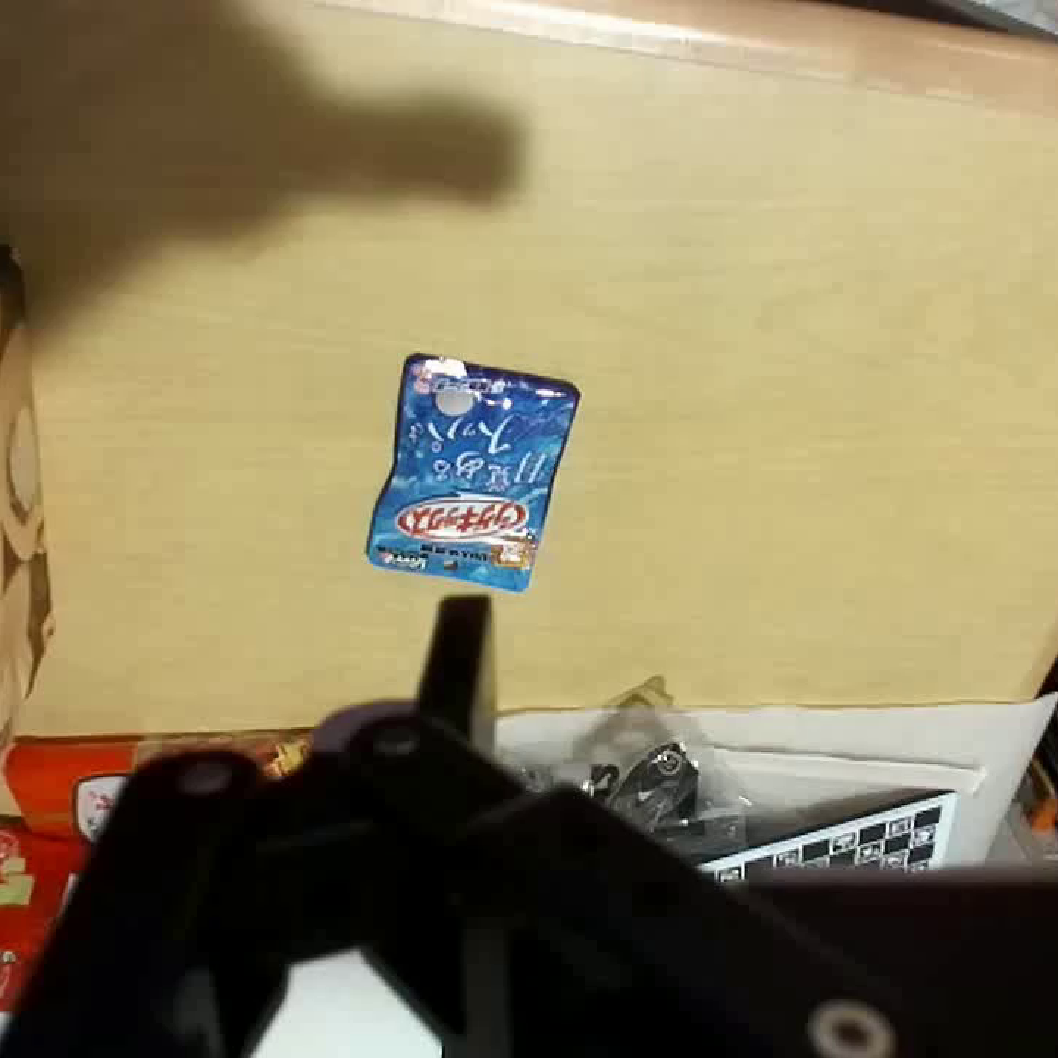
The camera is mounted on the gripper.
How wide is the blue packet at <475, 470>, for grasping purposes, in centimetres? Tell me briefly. Width-wise, the blue packet at <475, 470> comes in at 8.0 centimetres.
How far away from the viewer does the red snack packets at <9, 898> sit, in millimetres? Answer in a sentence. The red snack packets at <9, 898> lies at roughly 600 millimetres from the camera.
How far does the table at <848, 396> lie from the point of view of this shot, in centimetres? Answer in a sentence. The z-distance from the camera to the table at <848, 396> is 54.3 centimetres.
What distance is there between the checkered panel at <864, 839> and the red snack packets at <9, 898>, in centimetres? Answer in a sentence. Taking depth into account, the checkered panel at <864, 839> and the red snack packets at <9, 898> are 52.3 centimetres apart.
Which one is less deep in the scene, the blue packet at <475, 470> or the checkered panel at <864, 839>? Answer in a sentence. Of the blue packet at <475, 470> and the checkered panel at <864, 839>, the camera is closer to the blue packet.
